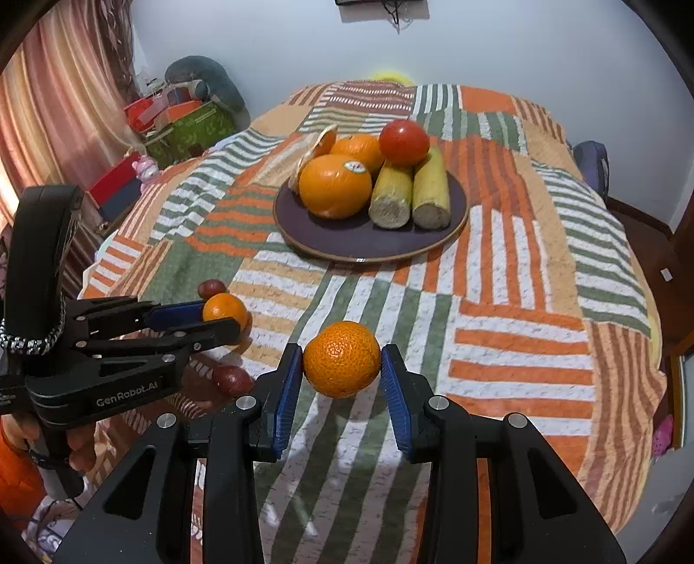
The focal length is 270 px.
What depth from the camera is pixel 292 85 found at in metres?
1.17

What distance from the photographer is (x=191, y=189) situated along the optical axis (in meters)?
0.34

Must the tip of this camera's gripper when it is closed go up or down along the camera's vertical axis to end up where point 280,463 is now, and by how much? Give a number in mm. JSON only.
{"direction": "down", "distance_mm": 63}

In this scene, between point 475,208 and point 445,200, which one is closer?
point 445,200

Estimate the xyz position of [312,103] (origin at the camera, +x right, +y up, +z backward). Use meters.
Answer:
(-0.058, 0.397, -0.481)

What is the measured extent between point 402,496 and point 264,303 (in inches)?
6.62

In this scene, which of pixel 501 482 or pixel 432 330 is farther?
pixel 432 330

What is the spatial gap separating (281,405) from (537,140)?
1.717 ft

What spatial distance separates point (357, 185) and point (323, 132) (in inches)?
4.17

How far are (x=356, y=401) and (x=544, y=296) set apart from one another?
0.17 metres

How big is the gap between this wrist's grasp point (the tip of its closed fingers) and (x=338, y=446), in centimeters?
5.2

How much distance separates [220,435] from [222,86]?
1.75 metres

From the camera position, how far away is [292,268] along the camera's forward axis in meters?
0.23

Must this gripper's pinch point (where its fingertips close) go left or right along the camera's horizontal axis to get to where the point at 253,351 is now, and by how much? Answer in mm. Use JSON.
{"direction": "left", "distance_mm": 62}

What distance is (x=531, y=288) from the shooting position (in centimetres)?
17.9

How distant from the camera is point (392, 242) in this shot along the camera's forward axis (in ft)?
0.73

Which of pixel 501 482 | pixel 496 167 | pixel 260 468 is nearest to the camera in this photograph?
pixel 501 482

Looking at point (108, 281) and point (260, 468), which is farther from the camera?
point (108, 281)

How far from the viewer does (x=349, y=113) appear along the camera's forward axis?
45.3cm

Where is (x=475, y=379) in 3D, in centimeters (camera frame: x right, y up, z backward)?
(8.9, -6.0, -15.3)

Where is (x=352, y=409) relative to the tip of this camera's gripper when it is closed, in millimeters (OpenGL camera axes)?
(7, -37, -21)

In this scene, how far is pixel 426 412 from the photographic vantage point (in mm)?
75

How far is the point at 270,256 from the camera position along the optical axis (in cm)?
24.1

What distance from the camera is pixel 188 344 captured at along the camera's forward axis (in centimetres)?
13.2

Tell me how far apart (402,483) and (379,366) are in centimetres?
7.2

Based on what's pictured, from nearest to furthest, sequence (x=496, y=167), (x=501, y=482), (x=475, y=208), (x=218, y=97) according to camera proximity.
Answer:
1. (x=501, y=482)
2. (x=475, y=208)
3. (x=496, y=167)
4. (x=218, y=97)

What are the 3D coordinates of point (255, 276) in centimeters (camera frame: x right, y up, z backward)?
(-7.3, 1.0, -22.7)
